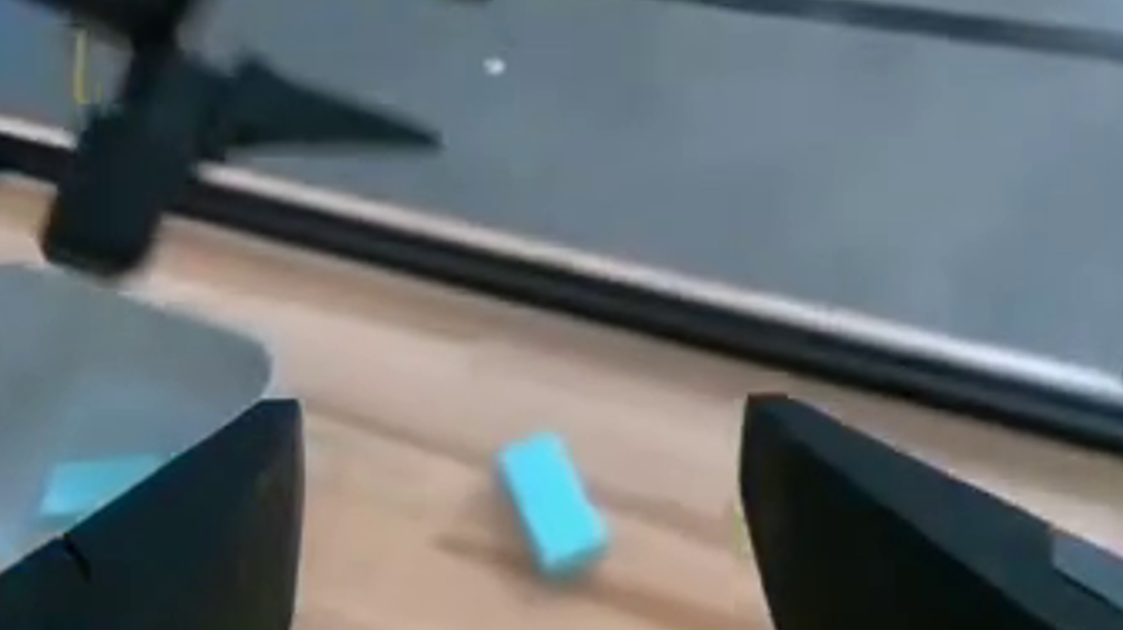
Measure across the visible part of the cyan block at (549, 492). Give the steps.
Real span ≈ 6.4 cm
Opposite edges: (529, 441), (582, 572)
Span in the image = √((582 − 529)² + (572 − 441)²) = 141 px
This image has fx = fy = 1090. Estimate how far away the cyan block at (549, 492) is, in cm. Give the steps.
Depth = focal length × real span / span in the image = 1090 × 6.4 / 141 = 49.5 cm
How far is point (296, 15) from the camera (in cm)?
226.0
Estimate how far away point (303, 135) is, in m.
0.32
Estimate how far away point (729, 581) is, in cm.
47.3
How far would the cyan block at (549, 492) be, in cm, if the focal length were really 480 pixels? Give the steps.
Depth = focal length × real span / span in the image = 480 × 6.4 / 141 = 21.8 cm
